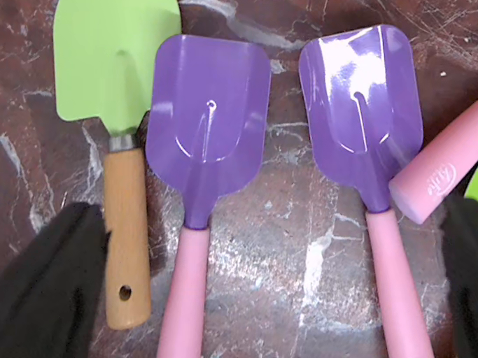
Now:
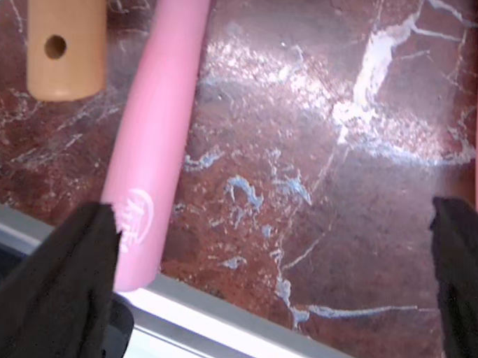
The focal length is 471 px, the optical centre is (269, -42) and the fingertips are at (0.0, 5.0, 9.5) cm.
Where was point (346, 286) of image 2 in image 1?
out of view
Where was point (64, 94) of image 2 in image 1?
[131, 323]
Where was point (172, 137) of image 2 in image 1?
[193, 345]
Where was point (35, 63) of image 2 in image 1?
[113, 305]
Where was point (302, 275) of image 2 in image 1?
out of view
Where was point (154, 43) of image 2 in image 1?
[177, 278]
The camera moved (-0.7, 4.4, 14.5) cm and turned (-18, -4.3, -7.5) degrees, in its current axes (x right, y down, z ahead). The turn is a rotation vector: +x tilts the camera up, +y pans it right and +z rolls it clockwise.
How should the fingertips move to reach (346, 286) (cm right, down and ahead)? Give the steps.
Same point in image 1: out of view, so can't triangulate
Depth by eye ~ 19.3 cm
Right of the camera ~ 3.1 cm
Down from the camera ~ 12.6 cm
From the fingertips = (right, down, depth) - fingertips = (3.1, 12.6, 19.3) - (0.0, 5.0, 9.5) = (3.1, 7.6, 9.8) cm
Would the fingertips close on that exact spot? no
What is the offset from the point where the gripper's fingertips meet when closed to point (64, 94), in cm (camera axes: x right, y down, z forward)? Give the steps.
Same point in image 1: (131, 323)
Lens distortion: small
Without the rotation = (131, 323) rotated by (18, 4.3, 7.5) degrees = (157, 109)
Shift in x = 157 - 64 = 93 px
Pixels from centre = 157 - 269 = -112 px
Depth = (focal length * move right - pixels from centre * move ahead) / shift = (471 * (-0.7) - (-112) * 14.5) / 93 = (-329.7 - (-1624)) / 93 = 1294.3 / 93 = 13.9 cm
Right of the camera ~ -6.1 cm
Down from the camera ~ 3.7 cm
From the fingertips = (right, down, depth) - fingertips = (-6.1, 3.7, 13.9) - (0.0, 5.0, 9.5) = (-6.1, -1.3, 4.4) cm
Would the fingertips close on that exact spot? no
